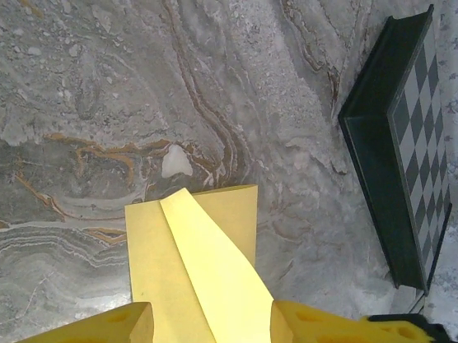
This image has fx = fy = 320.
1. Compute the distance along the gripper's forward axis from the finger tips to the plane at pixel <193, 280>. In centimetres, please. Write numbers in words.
eight centimetres
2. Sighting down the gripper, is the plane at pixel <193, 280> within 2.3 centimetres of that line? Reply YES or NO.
NO
